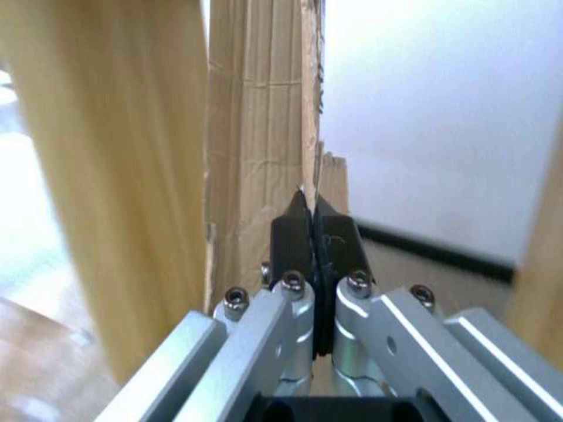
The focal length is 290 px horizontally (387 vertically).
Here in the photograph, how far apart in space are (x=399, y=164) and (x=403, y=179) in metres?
0.032

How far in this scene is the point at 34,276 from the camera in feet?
2.933

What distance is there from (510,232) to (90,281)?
35.99 inches

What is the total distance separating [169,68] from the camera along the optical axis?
2.012 feet

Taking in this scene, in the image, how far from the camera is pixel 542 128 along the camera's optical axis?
0.585 meters

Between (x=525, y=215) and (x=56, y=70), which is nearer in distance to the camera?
(x=56, y=70)

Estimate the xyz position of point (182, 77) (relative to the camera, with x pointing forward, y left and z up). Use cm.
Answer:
(64.2, 22.7, 22.6)

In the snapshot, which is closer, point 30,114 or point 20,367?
point 30,114

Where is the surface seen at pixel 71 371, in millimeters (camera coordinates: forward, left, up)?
(632, 471, -268)

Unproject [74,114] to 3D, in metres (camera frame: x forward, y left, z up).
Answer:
(0.478, 0.352, 0.122)

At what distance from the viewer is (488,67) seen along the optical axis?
1.985 feet

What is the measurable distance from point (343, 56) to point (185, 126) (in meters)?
0.436

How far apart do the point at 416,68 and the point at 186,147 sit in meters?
0.568

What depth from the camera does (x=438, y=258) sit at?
771mm

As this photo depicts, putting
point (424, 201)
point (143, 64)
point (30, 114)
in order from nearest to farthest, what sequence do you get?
point (30, 114), point (143, 64), point (424, 201)

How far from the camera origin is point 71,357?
2.160 ft

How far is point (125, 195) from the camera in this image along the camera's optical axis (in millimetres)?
574

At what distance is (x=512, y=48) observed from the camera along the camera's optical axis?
575 millimetres

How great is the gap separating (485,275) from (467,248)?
64 mm

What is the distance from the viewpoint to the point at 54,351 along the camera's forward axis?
0.673 m

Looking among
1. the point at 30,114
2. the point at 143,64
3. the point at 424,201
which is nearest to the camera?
the point at 30,114

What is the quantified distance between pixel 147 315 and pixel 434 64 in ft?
2.615

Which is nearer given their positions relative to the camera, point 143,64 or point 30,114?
point 30,114
